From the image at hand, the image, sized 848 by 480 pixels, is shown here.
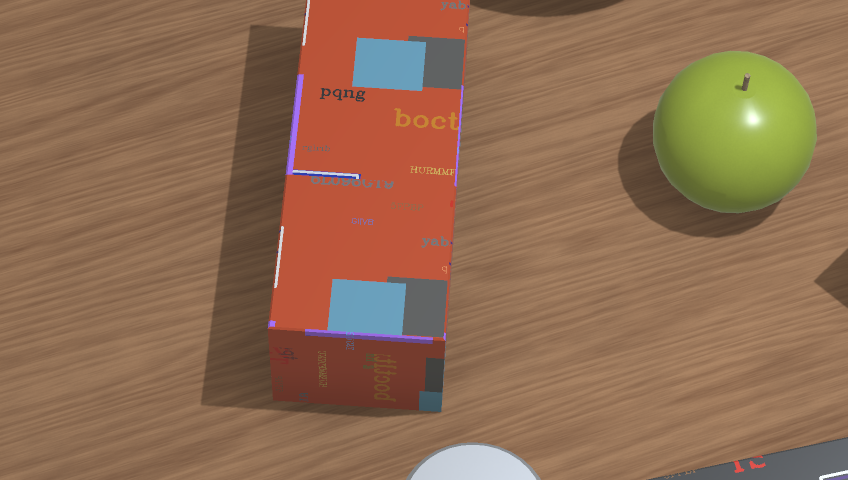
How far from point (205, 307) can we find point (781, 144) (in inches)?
10.48

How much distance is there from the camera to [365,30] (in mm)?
1063

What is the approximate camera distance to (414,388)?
1.018 m

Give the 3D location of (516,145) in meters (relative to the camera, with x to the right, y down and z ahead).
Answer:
(0.043, -0.044, 1.111)

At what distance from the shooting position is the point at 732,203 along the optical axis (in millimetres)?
1059

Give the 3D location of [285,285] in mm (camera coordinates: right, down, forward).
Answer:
(-58, 19, 993)

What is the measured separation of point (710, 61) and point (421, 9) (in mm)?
132

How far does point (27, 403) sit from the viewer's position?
103.4cm

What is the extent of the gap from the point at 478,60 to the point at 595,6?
66 millimetres

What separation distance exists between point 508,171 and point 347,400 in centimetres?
14.4

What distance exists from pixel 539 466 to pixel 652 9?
0.836 feet

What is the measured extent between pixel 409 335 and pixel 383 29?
0.158 meters

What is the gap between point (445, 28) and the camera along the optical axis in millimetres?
1064

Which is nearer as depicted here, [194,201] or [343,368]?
[343,368]

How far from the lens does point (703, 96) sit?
3.439 ft

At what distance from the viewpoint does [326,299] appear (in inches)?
38.95

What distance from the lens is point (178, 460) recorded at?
1021mm

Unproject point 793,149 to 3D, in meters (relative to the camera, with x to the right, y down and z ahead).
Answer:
(0.164, -0.040, 1.048)

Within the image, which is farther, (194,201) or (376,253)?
(194,201)

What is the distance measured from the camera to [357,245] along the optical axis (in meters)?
1.004
